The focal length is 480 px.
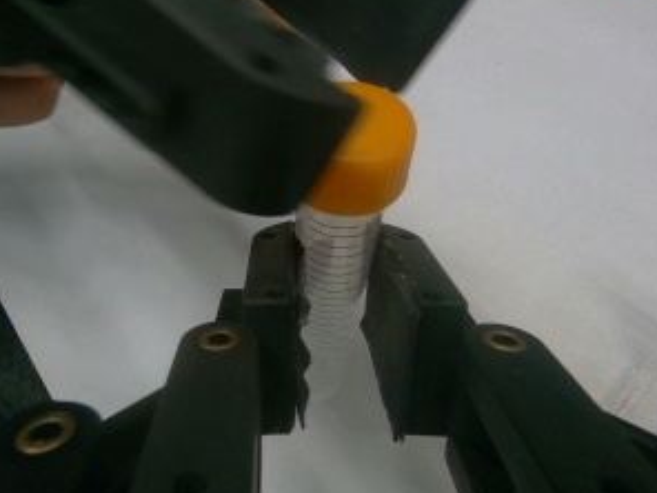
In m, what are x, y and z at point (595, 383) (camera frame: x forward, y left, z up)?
(0.209, -0.110, -0.056)

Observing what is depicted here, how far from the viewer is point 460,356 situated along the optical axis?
7.7 cm

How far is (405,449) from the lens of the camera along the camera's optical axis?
18.9 centimetres

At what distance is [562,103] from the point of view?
0.313 m

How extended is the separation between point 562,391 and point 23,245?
0.834ft

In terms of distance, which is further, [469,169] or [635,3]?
[635,3]

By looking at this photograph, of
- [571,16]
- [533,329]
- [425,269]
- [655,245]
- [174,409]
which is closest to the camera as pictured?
[174,409]

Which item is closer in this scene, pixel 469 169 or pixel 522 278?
pixel 522 278

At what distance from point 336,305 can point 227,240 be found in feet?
0.499

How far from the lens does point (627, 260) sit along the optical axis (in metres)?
0.245

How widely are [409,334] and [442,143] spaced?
0.756 feet

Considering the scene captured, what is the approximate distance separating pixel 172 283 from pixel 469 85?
228mm

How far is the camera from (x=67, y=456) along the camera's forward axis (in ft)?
0.170

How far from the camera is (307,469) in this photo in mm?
183

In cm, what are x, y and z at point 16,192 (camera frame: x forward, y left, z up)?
(25.6, 17.6, 3.1)

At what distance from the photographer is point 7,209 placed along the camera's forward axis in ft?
0.814

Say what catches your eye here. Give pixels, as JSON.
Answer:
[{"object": "cap", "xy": [365, 152]}]

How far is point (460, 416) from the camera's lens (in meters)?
0.078
